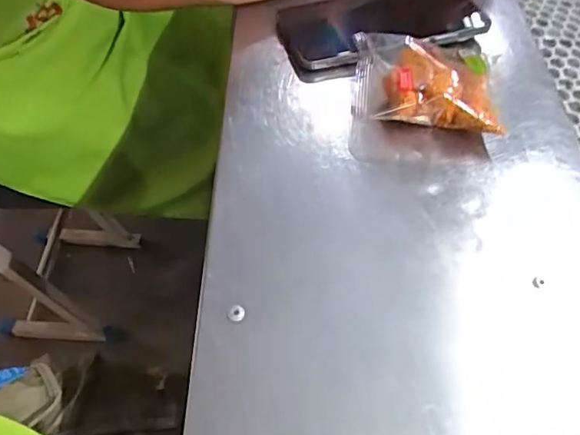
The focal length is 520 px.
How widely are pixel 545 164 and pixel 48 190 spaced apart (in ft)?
1.702

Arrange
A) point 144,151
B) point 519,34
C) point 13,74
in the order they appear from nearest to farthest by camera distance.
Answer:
1. point 519,34
2. point 13,74
3. point 144,151

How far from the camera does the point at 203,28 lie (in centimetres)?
56.1

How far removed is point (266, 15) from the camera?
0.433m

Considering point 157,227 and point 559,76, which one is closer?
point 559,76

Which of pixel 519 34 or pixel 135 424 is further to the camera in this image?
pixel 519 34

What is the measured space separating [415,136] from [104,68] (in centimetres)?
38.3

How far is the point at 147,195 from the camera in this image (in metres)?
0.648

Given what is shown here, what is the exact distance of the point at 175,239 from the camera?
4.153 ft

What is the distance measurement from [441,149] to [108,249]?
1.057 m

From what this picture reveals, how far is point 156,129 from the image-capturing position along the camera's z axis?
64.5cm

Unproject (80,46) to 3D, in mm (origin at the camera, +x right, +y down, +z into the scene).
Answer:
(-225, -184, 560)

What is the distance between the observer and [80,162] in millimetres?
594

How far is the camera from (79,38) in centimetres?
55.8

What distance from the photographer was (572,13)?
478 millimetres

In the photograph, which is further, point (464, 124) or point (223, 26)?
point (223, 26)

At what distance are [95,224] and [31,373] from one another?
2.850ft

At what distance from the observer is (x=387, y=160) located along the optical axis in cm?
36.6

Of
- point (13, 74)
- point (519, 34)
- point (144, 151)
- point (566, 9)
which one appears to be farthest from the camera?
point (144, 151)

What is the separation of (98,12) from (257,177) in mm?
309

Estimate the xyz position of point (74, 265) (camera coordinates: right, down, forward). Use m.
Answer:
(-0.514, 0.115, 1.249)

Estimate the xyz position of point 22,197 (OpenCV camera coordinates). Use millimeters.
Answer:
(-318, -24, 621)

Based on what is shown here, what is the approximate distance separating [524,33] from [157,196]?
44.0 centimetres
